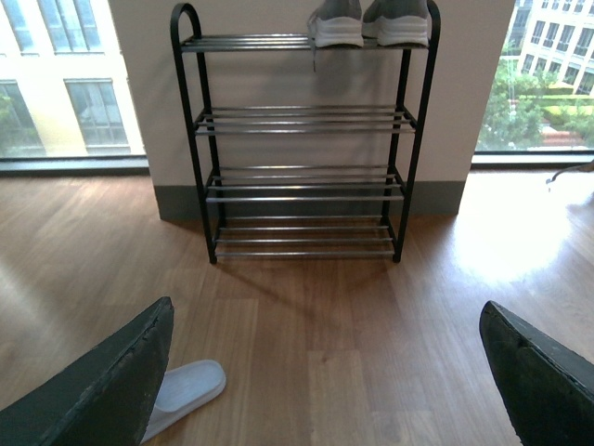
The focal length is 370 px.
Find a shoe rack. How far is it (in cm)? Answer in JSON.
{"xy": [275, 229], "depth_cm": 106.3}
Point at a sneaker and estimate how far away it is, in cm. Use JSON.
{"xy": [396, 22], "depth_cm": 61.4}
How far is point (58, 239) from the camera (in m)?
1.059
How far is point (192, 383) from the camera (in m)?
0.656
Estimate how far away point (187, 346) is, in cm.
74.4
